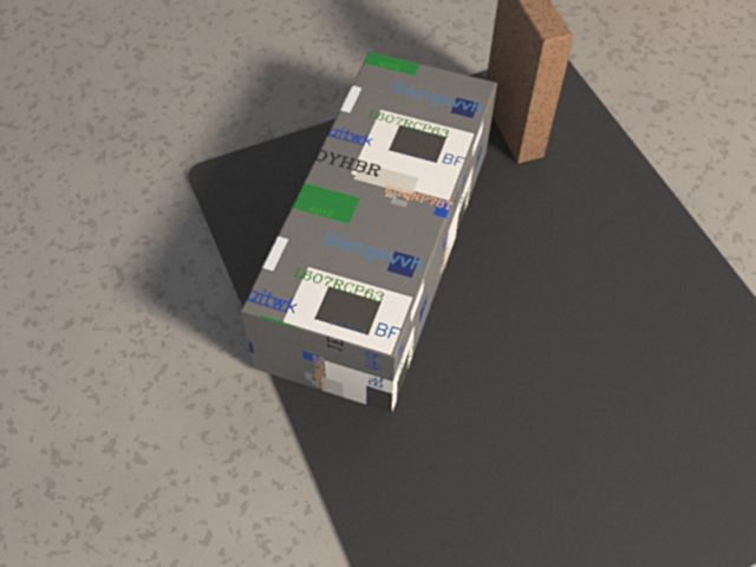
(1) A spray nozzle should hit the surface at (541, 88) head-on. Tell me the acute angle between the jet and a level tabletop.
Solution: Around 0 deg
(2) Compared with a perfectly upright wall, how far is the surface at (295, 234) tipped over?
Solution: Around 90 deg
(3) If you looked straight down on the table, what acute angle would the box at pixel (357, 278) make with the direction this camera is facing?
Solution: Around 18 deg
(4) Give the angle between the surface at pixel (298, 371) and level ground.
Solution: Around 90 deg
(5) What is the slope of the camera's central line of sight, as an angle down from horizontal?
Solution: Around 58 deg
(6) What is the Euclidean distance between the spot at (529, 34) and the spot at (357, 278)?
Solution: Around 16 centimeters
